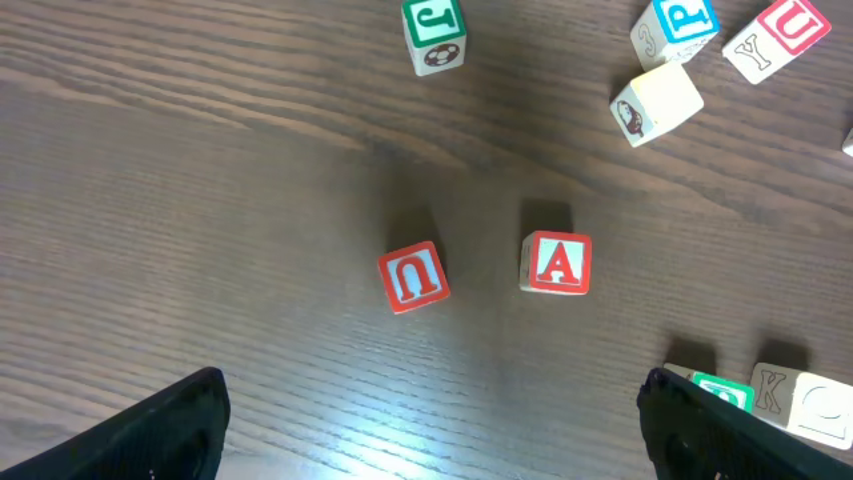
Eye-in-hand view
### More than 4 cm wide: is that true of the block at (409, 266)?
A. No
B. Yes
A

